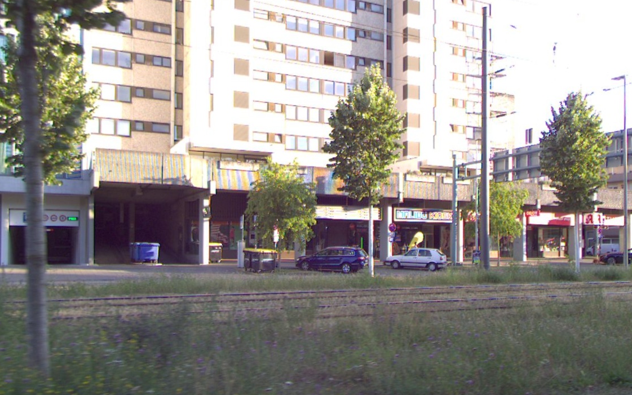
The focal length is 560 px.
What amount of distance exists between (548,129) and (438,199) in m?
25.9

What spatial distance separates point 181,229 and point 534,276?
29205mm

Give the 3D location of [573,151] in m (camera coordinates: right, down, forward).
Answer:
(10.00, -1.69, 22.00)

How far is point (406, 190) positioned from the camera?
141 ft

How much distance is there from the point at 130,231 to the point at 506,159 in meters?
29.8

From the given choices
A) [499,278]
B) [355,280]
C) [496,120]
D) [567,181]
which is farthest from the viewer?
[496,120]

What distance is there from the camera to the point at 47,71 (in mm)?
4313

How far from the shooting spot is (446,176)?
4462 centimetres

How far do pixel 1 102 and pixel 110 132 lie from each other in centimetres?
3423

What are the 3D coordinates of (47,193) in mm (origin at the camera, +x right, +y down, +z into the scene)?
(-16936, -225, 34660)

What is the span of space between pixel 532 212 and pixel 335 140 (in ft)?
124

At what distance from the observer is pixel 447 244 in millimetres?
47639

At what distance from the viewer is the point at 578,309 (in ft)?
29.7

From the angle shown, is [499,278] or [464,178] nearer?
[499,278]

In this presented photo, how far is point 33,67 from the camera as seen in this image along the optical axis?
14.1ft

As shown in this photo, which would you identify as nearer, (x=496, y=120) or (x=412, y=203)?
(x=412, y=203)

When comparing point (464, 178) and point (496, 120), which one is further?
point (496, 120)

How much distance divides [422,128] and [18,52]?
5479 cm

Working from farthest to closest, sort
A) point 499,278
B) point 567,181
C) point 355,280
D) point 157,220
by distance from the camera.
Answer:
point 157,220, point 567,181, point 499,278, point 355,280

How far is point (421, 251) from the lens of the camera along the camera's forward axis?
36.6 metres

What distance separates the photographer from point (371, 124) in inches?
704

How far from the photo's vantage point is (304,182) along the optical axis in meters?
33.1

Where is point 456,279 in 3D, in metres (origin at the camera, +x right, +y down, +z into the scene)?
(4.57, 2.55, 18.00)
